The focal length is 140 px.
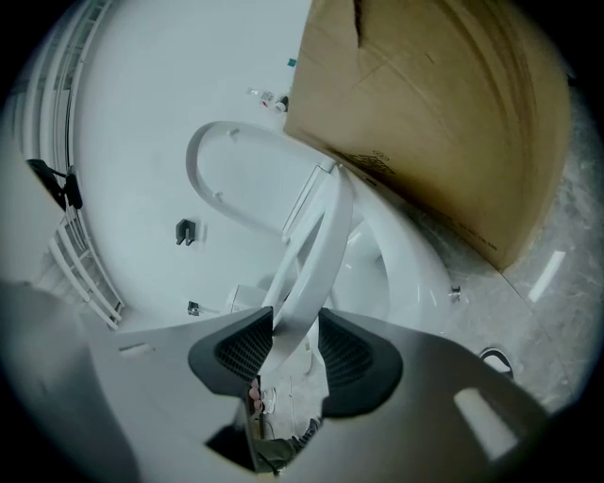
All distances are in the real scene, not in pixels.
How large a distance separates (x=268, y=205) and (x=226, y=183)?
0.193 metres

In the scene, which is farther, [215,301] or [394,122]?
[215,301]

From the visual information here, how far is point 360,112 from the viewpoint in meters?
0.129

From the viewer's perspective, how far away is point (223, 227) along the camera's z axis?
899 mm

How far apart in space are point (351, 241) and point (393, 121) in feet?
1.362

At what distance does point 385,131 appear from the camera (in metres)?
0.137

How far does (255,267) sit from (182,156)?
937 mm

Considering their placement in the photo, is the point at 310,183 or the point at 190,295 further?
the point at 190,295

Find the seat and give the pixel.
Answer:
(315, 250)

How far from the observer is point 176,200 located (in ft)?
2.420

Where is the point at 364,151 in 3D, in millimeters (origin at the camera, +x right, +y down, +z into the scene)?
(136, -183, 254)

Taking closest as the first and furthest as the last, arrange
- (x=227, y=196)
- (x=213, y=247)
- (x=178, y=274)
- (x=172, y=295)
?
(x=227, y=196), (x=213, y=247), (x=178, y=274), (x=172, y=295)

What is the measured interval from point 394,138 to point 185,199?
1.049 m

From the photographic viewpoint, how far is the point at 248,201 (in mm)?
552

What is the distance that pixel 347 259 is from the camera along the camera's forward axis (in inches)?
20.57

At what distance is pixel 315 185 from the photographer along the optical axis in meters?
0.460

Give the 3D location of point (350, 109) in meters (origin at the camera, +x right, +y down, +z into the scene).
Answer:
(0.064, -0.161, 0.135)

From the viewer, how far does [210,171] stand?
48.7 cm
